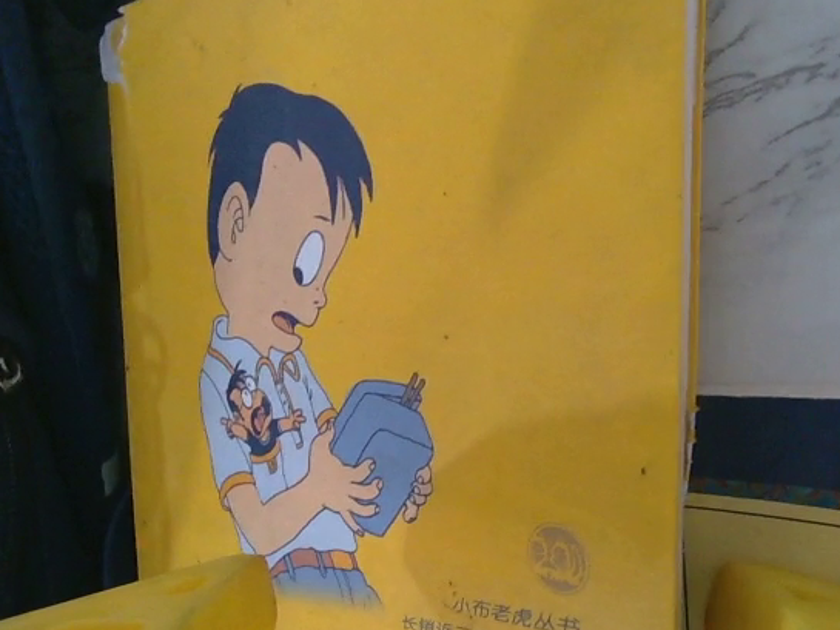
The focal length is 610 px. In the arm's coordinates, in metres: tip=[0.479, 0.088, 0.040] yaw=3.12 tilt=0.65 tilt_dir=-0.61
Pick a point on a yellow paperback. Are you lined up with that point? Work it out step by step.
Yellow paperback: at (463, 290)
Going straight down, the gripper lands at: (503, 585)
Offset right in the image: about -0.008 m
Offset up in the image: about 0.046 m
Image right, in the arm's axes = (cos(yaw), sin(yaw)) = (cos(3.12), sin(3.12)) = (-1.000, 0.022)
Image up, in the arm's axes = (-sin(yaw), cos(yaw)) = (-0.022, -1.000)
Move = offset right * image right + offset up * image up = -0.008 * (-1.000, 0.022) + 0.046 * (-0.022, -1.000) = (0.007, -0.046) m
Goal = tip + move = (0.479, 0.088) + (0.007, -0.046) = (0.486, 0.042) m
Length of the move = sqrt(0.007^2 + (-0.046)^2) = 0.047 m
Lined up (within 0.02 m)? 0.047 >= 0.02, so no
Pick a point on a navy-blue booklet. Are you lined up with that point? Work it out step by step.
Navy-blue booklet: at (833, 452)
Going straight down, the gripper lands at: (503, 585)
Offset right in the image: about 0.043 m
Offset up in the image: about 0.023 m
Image right, in the arm's axes = (cos(yaw), sin(yaw)) = (cos(3.12), sin(3.12)) = (-1.000, 0.022)
Image up, in the arm's axes = (-sin(yaw), cos(yaw)) = (-0.022, -1.000)
Move = offset right * image right + offset up * image up = 0.043 * (-1.000, 0.022) + 0.023 * (-0.022, -1.000) = (-0.044, -0.022) m
Goal = tip + move = (0.479, 0.088) + (-0.044, -0.022) = (0.435, 0.066) m
Length of the move = sqrt((-0.044)^2 + (-0.022)^2) = 0.049 m
Lined up (within 0.02 m)? 0.049 >= 0.02, so no
